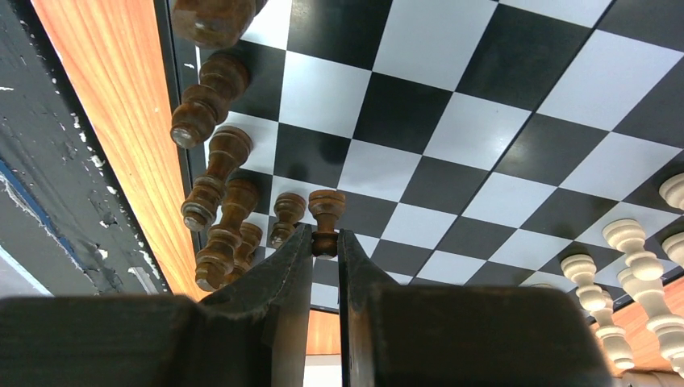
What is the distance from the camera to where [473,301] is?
0.03 metres

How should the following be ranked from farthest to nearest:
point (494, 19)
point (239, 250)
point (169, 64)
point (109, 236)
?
point (109, 236), point (239, 250), point (169, 64), point (494, 19)

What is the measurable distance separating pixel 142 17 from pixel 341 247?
120 millimetres

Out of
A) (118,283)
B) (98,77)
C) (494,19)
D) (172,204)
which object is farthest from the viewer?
(118,283)

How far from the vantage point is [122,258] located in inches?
10.81

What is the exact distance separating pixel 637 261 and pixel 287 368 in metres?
0.17

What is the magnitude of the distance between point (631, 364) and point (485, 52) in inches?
7.58

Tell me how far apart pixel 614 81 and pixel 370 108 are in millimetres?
86

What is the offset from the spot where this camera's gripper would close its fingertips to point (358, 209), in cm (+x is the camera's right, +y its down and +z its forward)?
(1.6, -0.9, 3.1)

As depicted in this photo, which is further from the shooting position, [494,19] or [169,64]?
[169,64]

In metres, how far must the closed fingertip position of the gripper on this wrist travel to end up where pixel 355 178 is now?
0.03

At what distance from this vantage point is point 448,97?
0.13 metres

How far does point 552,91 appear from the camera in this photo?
124 millimetres

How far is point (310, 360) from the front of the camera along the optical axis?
38.9cm

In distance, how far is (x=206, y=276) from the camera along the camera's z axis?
5.46 inches

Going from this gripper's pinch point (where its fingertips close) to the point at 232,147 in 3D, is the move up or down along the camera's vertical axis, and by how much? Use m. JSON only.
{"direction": "up", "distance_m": 0.037}

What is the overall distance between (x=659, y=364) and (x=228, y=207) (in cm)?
41.0

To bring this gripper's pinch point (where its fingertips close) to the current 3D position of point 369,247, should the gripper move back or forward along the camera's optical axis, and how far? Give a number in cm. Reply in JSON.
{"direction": "forward", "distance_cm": 5.3}

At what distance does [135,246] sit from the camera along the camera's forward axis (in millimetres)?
260

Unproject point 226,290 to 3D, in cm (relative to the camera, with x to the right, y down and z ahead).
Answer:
(-2.6, 2.3, 7.9)

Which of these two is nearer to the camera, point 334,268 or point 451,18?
point 451,18

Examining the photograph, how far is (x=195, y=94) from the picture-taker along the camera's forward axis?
0.11 meters

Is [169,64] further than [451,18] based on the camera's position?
Yes

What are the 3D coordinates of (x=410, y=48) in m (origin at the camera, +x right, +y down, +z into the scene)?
(0.025, -0.049, 0.119)

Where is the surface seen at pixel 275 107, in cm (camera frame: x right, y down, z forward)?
(-2.6, -3.4, 14.1)

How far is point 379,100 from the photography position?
0.13 meters

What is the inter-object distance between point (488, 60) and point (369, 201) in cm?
8.4
